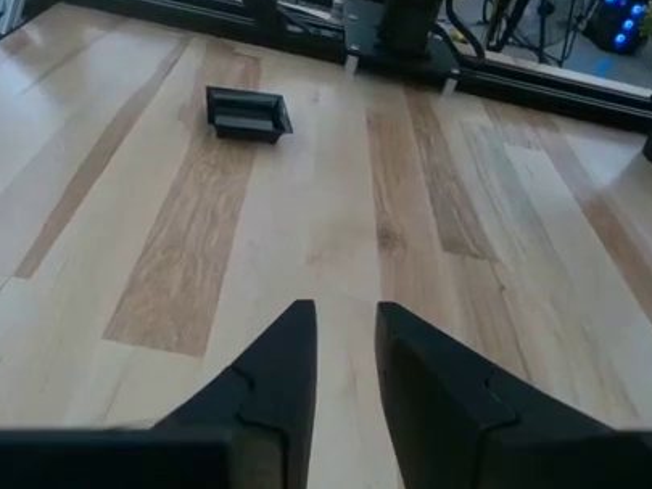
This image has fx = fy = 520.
| the spot at pixel (x=388, y=84) depth (from camera) | 53.1 cm |
| greater camera distance (the spot at pixel (x=131, y=24), the spot at pixel (x=298, y=147)) | The spot at pixel (x=131, y=24) |
| the spot at pixel (x=464, y=473) observed depth | 6.6 cm |
| viewer distance to the spot at pixel (x=429, y=436) | 7.7 cm |
